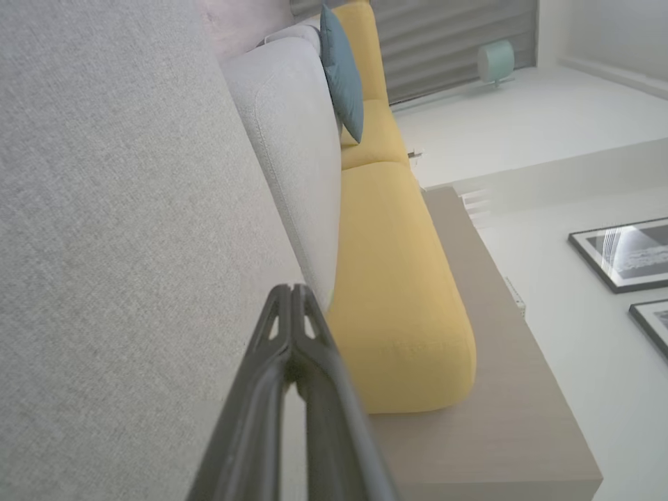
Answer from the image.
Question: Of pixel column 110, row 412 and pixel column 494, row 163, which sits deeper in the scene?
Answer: Pixel column 494, row 163

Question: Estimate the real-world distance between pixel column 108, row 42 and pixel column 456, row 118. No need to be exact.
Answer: About 3.0 meters

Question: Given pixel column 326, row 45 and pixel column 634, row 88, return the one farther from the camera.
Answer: Pixel column 634, row 88

